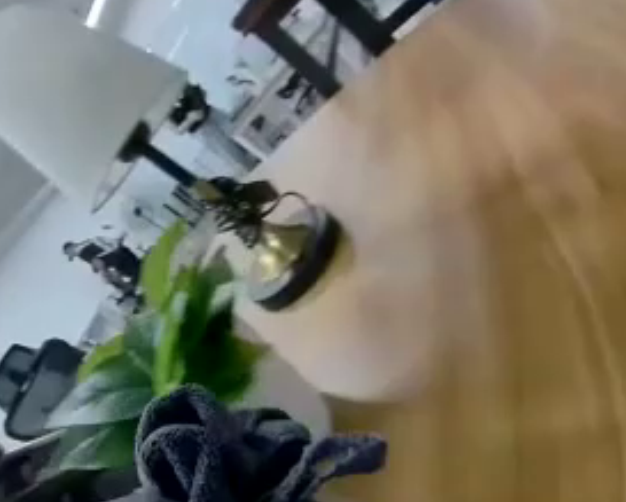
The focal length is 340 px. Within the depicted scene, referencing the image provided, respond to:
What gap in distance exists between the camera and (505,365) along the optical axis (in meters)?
0.16

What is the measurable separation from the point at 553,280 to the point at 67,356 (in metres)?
1.76

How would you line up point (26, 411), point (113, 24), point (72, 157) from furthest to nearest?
point (113, 24) → point (26, 411) → point (72, 157)

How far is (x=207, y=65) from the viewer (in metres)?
4.75

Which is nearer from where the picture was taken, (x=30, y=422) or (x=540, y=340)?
(x=540, y=340)

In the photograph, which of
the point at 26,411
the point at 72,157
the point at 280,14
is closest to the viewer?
the point at 72,157

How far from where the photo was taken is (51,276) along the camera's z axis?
4.59 meters

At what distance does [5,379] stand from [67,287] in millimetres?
4534

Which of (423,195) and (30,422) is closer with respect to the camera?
(423,195)

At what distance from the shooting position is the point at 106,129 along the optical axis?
227 millimetres

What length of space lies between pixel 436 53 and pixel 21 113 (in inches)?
19.69

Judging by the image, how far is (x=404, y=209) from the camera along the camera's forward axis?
12.20 inches

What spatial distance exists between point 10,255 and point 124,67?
19.675 feet

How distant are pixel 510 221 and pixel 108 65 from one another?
11.89 inches

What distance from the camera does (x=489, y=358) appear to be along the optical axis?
168mm

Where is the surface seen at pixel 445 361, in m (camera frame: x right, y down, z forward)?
(0.076, 0.059, 0.186)

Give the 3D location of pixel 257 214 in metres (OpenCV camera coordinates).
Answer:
(-0.056, -0.039, 0.360)

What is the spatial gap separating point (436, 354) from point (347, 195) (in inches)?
9.92

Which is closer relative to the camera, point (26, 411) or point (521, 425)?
point (521, 425)

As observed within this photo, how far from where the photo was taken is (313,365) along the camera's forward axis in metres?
0.26

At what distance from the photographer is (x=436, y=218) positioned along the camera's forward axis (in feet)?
0.88

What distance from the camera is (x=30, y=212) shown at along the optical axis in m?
4.61

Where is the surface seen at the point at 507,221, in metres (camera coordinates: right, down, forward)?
(0.123, -0.021, 0.216)
